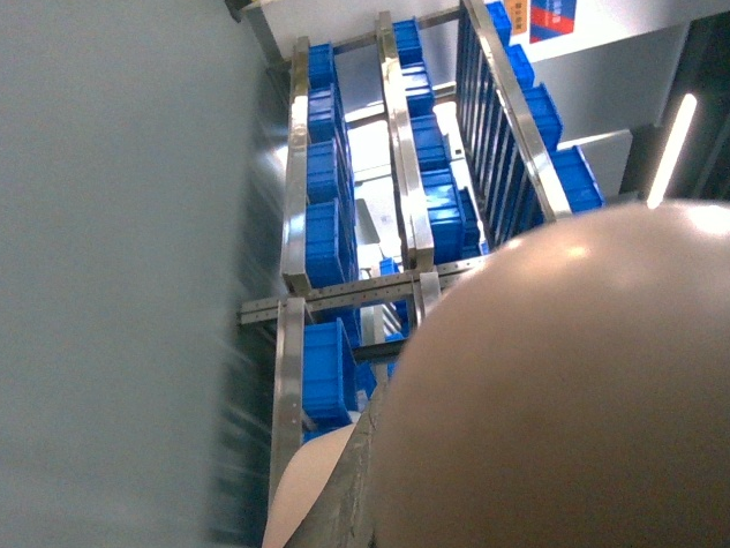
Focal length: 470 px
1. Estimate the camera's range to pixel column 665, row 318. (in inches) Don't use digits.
Two inches.
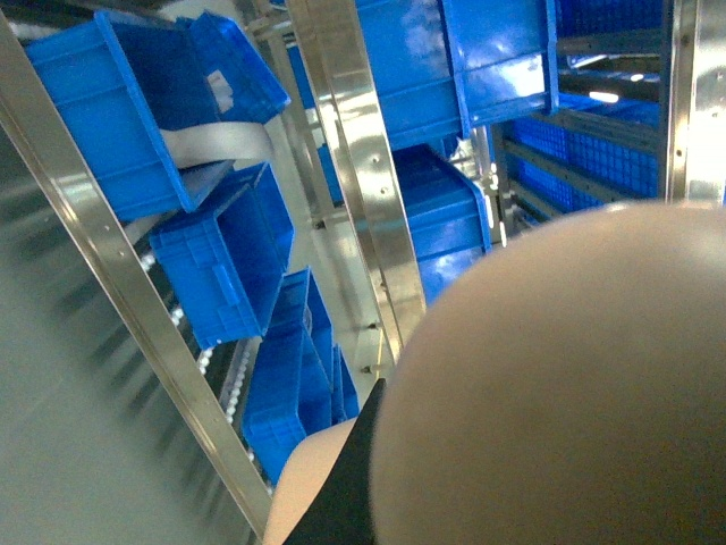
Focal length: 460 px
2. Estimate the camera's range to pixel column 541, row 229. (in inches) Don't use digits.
Three inches.
